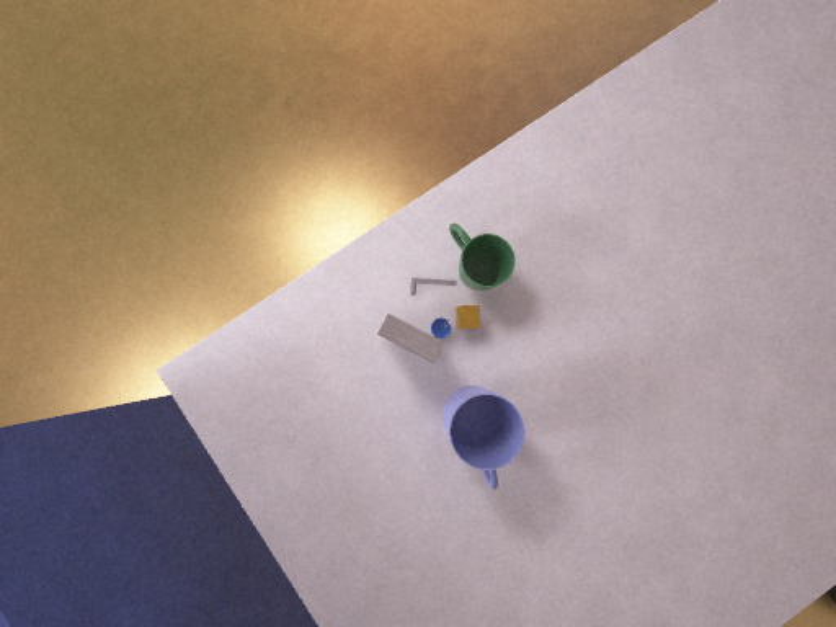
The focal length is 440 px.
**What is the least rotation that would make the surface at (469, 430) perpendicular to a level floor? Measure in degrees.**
90°

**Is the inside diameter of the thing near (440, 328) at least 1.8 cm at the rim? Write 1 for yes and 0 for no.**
1

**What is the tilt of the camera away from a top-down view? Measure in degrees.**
5°

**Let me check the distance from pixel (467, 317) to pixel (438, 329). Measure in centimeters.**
5.3 cm

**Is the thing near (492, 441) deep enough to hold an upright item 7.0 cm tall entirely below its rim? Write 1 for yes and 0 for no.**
1

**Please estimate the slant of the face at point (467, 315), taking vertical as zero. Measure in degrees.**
90°

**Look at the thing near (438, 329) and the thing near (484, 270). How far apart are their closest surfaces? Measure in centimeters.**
5.9 cm

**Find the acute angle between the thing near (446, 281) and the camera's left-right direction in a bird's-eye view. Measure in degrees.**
4°

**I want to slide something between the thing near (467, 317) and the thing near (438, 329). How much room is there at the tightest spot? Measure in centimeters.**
0.8 cm

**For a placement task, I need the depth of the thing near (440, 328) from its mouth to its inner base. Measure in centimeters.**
1.2 cm

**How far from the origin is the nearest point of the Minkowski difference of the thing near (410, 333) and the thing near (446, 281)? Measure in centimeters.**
4.5 cm

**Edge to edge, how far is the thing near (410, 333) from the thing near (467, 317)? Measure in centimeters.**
3.3 cm

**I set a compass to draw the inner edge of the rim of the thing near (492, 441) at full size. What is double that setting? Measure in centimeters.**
8.9 cm

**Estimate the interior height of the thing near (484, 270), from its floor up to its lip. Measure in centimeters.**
7.4 cm

